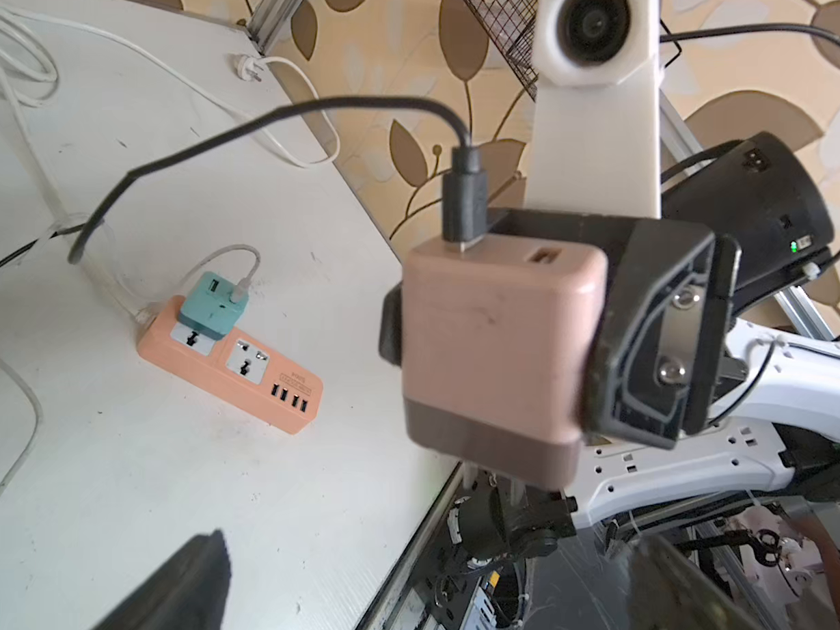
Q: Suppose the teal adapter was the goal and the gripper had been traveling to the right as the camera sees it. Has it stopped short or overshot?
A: overshot
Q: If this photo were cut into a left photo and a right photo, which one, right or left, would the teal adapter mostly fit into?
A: left
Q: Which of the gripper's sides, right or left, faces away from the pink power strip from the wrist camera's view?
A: right
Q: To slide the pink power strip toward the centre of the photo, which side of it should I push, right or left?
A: left
